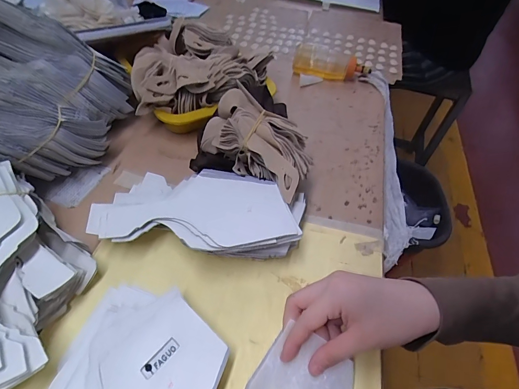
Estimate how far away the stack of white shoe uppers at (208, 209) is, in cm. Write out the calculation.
Opposite edges: (90, 206), (302, 232)
Physical span ≈ 24.2 cm
Apparent span = √((302 − 90)² + (232 − 206)²) = 214 px
Focal length ≈ 330 px
Distance = focal length × physical span / apparent span = 330 × 24.2 / 214 = 37.3 cm
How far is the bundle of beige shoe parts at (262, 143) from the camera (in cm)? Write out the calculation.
Opposite edges: (210, 118), (305, 178)
Physical span ≈ 14.0 cm
Apparent span = √((305 − 210)² + (178 − 118)²) = 112 px
Distance = focal length × physical span / apparent span = 330 × 14.0 / 112 = 41.2 cm
